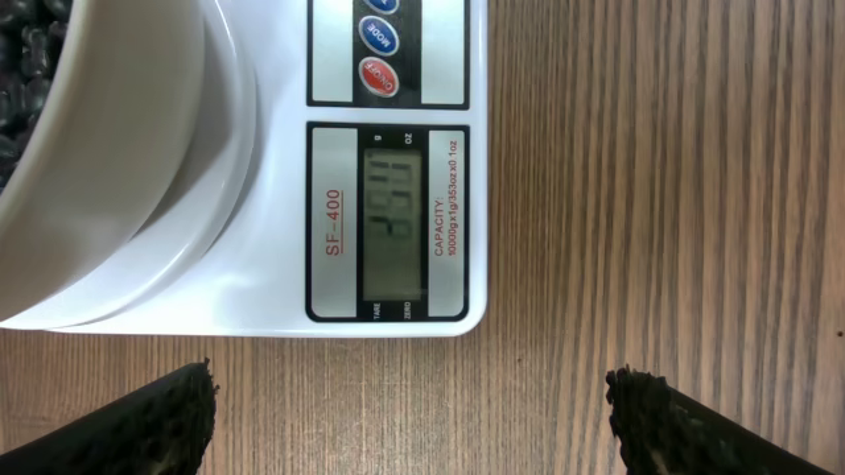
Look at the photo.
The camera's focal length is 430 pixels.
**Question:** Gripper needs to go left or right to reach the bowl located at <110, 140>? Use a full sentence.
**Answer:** The bowl located at <110, 140> lies to the gripper's left.

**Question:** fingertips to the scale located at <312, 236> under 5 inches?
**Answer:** yes

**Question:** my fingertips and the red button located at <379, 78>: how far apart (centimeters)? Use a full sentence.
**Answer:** Distance from the claw tips to the red button located at <379, 78> is estimated at 10.4 centimeters.

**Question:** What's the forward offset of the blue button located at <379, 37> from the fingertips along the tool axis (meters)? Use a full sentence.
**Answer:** Along the gripper's pointing direction, the blue button located at <379, 37> lies ahead of the fingertips by 0.092 meters.

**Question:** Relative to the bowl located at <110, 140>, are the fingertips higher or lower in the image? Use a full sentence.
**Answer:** In the image, the fingertips appear lower than the bowl located at <110, 140>.

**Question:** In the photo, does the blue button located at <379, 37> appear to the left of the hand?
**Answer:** yes

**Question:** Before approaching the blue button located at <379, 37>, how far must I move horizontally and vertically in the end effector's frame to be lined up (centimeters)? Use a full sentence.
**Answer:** To line the gripper up with the blue button located at <379, 37> in its own frame, it should move 1.5 centimeters left and 7.0 centimeters up.

